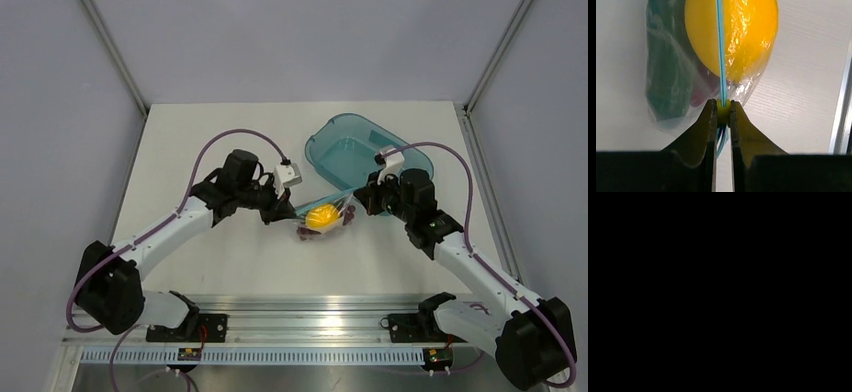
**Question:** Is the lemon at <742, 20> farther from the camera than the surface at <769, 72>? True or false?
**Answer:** false

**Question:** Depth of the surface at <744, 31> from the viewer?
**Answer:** about 0.158 m

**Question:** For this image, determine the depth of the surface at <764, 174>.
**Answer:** about 0.041 m

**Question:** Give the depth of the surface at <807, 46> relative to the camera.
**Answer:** about 0.319 m

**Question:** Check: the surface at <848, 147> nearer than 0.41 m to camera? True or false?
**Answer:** true

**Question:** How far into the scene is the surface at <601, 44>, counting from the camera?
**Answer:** about 0.285 m

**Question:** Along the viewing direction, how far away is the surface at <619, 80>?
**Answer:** about 0.286 m

